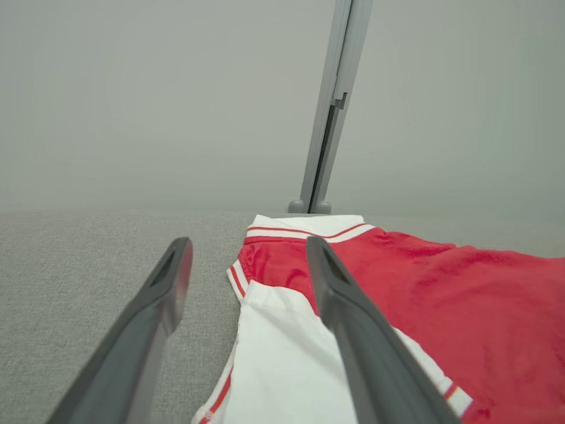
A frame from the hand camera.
- Checking: how far is the surface at 296,172 from the shirt at 468,317? (Unit: mm) Roughly is fine. Format: JSON
- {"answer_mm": 537}
- how far is it the surface at 62,194 to the surface at 294,398
(Unit: mm) Roughly is fine. Format: JSON
- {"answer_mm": 757}
- If you stretched a string from the surface at 446,364 straight to the surface at 261,404, how long would it be? (Unit: mm) Roughly is fine. Format: JSON
- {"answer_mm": 138}
- Which of the two, the shirt at 468,317 or the surface at 446,364, is further from the camera? Format: JSON
- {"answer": "shirt at 468,317"}
- Can you tell how far the surface at 294,398 is from the camera? (Unit: mm) Roughly is fine. Format: JSON
- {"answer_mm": 167}
- Say whether the surface at 562,253 sits closer to the lens than the surface at 182,381 does. Format: JSON
- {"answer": false}
- How far off is the surface at 62,194 from whoever took this picture? (Unit: mm) Roughly is fine. Format: JSON
- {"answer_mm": 660}
